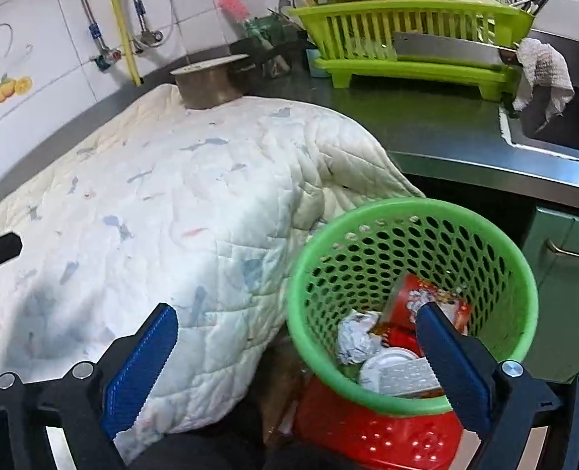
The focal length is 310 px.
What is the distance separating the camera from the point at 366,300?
480 mm

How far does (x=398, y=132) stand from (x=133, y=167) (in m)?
0.444

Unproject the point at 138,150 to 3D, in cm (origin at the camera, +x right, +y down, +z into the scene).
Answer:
(-30.4, -16.6, 55.6)

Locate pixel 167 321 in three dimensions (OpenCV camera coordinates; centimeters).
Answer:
(-4.5, 3.2, 10.5)

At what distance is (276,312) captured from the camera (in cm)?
42.8

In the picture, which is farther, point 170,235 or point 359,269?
point 359,269

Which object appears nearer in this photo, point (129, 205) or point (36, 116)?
point (129, 205)

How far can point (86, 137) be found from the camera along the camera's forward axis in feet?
1.901

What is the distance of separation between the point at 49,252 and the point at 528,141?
717 millimetres

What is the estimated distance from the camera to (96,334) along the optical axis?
0.795 ft

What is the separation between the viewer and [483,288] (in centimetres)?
34.8

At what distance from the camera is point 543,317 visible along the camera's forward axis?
1.295ft

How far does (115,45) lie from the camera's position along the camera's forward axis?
57.0 centimetres

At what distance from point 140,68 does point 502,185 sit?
32.68 inches

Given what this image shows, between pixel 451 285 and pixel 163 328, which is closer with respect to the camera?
pixel 163 328

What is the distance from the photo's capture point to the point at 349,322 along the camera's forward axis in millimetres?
424

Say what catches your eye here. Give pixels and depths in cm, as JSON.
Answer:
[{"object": "crumpled paper ball", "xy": [355, 336], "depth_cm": 41.1}, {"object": "green perforated basket", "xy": [411, 212], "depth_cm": 38.6}]

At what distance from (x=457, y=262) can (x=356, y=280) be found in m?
0.149
